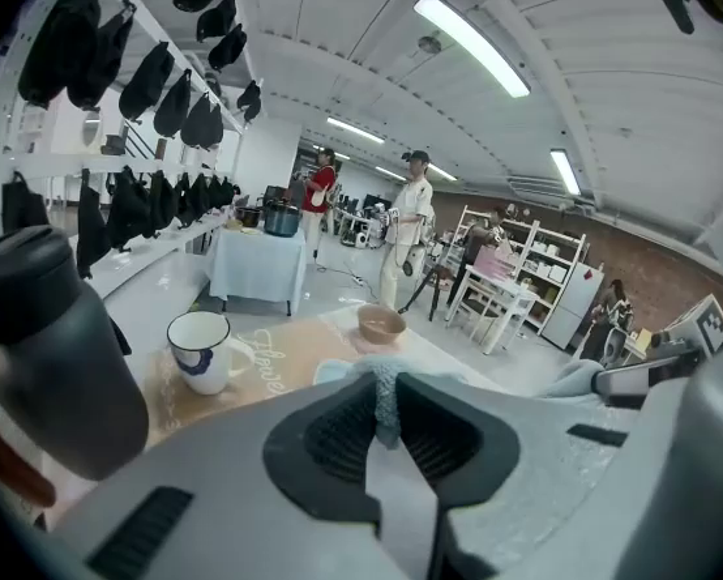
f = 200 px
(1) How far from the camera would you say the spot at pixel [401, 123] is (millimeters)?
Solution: I'd estimate 3055 mm.
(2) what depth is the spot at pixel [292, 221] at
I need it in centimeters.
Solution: I'd estimate 146.7 cm.
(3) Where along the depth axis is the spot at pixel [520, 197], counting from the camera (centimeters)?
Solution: 344.1 cm, roughly.
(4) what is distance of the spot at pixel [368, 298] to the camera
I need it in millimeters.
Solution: I'd say 2493 mm.
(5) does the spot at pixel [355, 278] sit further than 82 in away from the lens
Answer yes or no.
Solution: Yes
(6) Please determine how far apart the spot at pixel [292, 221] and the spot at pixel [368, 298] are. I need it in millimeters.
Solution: Close to 1366 mm.
